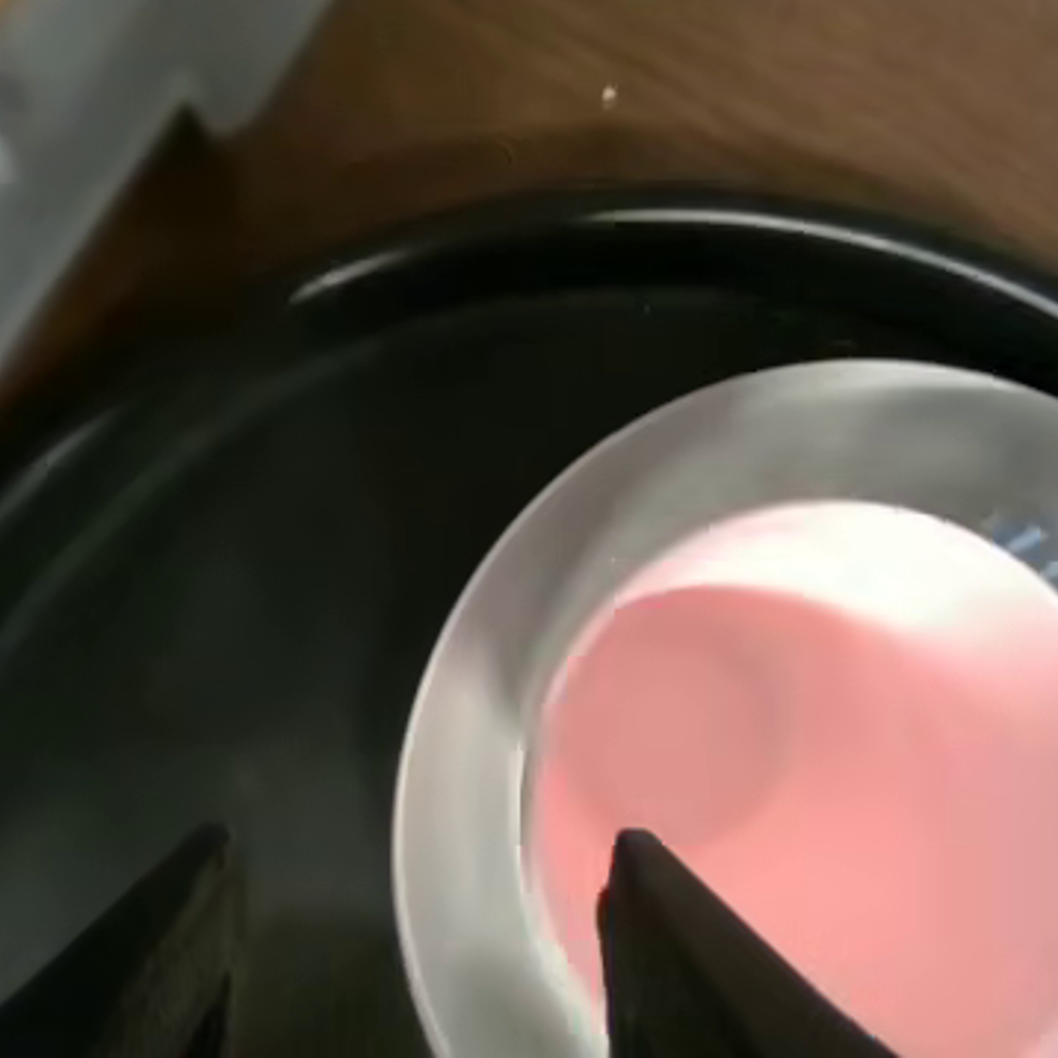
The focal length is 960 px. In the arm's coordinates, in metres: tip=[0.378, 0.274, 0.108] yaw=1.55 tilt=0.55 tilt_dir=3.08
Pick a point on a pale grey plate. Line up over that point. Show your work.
Pale grey plate: at (486, 704)
Going straight down, the gripper lands at: (405, 761)
Gap right in the picture ≈ 0.016 m
Gap up in the picture ≈ 0.009 m
Picture right, in the arm's axes = (cos(yaw), sin(yaw)) = (cos(1.55), sin(1.55)) = (0.021, 1.000)
Picture up, in the arm's axes = (-sin(yaw), cos(yaw)) = (-1.000, 0.021)
Move = gap right × picture right + gap up × picture up = 0.016 × (0.021, 1.000) + 0.009 × (-1.000, 0.021) = (-0.009, 0.016) m
Goal = tip + move = (0.378, 0.274) + (-0.009, 0.016) = (0.369, 0.290) m
Length of the move = √((-0.009)² + 0.016²) = 0.018 m
Lined up already (within 0.02 m)? 0.018 < 0.02, so yes
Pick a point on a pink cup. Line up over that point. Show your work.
Pink cup: at (870, 766)
Going straight down, the gripper lands at: (405, 761)
Gap right in the picture ≈ 0.100 m
Gap up in the picture ≈ -0.004 m
Picture right, in the arm's axes = (cos(yaw), sin(yaw)) = (cos(1.55), sin(1.55)) = (0.021, 1.000)
Picture up, in the arm's axes = (-sin(yaw), cos(yaw)) = (-1.000, 0.021)
Move = gap right × picture right + gap up × picture up = 0.100 × (0.021, 1.000) + (-0.004) × (-1.000, 0.021) = (0.006, 0.100) m
Goal = tip + move = (0.378, 0.274) + (0.006, 0.100) = (0.384, 0.374) m
Length of the move = √(0.006² + 0.100²) = 0.100 m
Lined up already (within 0.02 m)? 0.100 ≥ 0.02, so no
